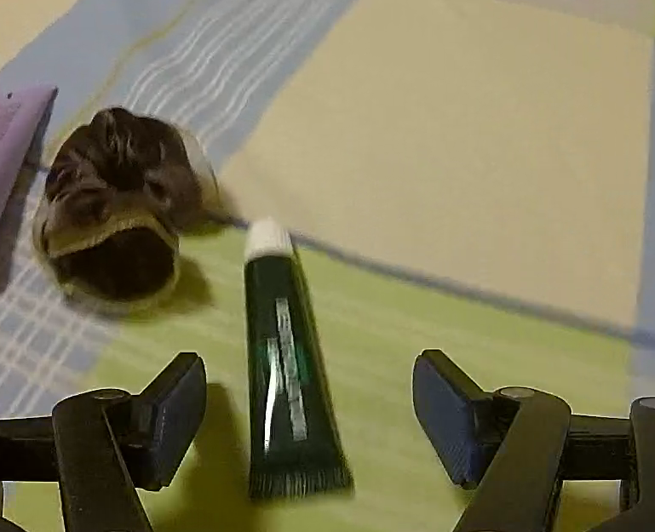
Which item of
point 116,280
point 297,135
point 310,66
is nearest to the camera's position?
point 116,280

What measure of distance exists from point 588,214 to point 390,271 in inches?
2.94

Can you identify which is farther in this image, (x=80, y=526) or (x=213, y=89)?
(x=213, y=89)

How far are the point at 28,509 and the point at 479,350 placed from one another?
134 millimetres

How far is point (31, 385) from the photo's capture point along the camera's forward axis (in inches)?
6.89

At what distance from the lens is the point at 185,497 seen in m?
0.156

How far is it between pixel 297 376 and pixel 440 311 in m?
0.049

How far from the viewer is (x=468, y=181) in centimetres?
21.9

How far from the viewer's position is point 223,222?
0.695 ft

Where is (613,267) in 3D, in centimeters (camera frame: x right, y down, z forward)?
(9.4, 0.2, 19.4)

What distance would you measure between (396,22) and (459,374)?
20.6 centimetres

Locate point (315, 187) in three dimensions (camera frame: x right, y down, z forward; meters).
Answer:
(-0.004, -0.027, 0.219)

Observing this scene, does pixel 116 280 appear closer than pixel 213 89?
Yes

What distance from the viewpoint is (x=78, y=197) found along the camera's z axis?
6.98 inches

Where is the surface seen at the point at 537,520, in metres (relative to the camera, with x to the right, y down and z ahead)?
(0.024, 0.029, 0.065)

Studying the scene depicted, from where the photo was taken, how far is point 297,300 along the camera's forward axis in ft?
0.592

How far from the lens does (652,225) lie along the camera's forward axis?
20.4cm

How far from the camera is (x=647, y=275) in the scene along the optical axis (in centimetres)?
19.2

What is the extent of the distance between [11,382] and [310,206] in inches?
4.49

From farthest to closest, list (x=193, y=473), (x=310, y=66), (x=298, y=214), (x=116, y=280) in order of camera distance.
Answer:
(x=310, y=66)
(x=298, y=214)
(x=116, y=280)
(x=193, y=473)

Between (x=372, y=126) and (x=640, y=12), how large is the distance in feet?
0.573

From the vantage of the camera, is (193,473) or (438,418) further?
(193,473)

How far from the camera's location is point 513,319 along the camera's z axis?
0.185m
